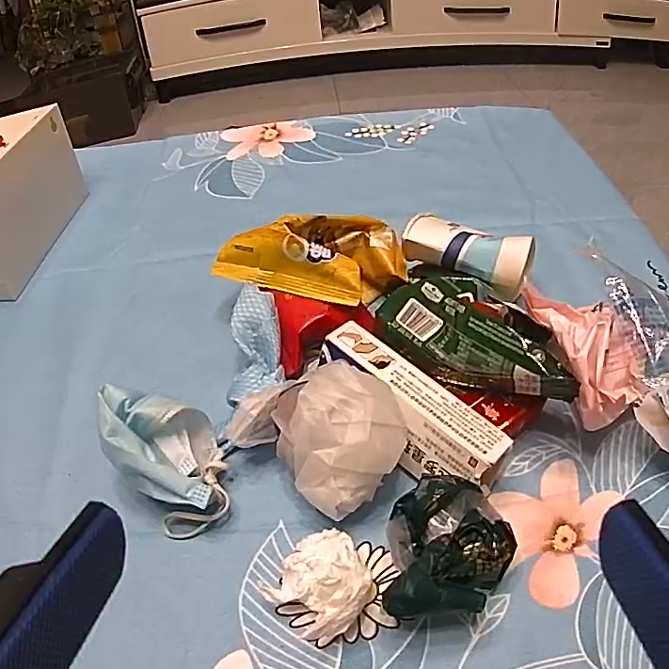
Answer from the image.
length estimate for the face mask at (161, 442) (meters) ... 0.093
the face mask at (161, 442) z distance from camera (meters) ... 0.311
